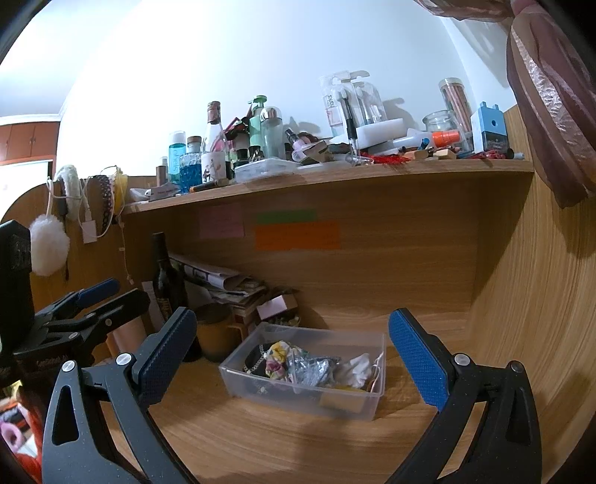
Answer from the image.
is the point at (303, 331) nearer to camera compared to the point at (186, 171) -> no
how far the point at (143, 323) from the point at (462, 267)
Use cm. Reply in plain English. -> The vector from the point at (143, 323) to the point at (462, 267) has a length of 77.3 centimetres.
Please report the distance between the lens and the point at (166, 125). Use cm. Reply in plain English. -> The point at (166, 125) sits 60.3 centimetres from the camera.
For this image, determine the depth of the point at (143, 323). Use cm. Reply in plain English. -> The point at (143, 323) lies at roughly 47.7 centimetres from the camera.
If I'm looking through this camera, how far away is the point at (420, 381) in cm? Reply in plain English. -> Looking through the camera, the point at (420, 381) is about 7.1 centimetres away.
Calculate the distance from the point at (166, 125) to the point at (186, 171). Use cm. Reply in plain English. -> The point at (166, 125) and the point at (186, 171) sit about 41.3 centimetres from each other.
Tell me if the point at (333, 243) is nearer to the camera than 40 centimetres. -> no
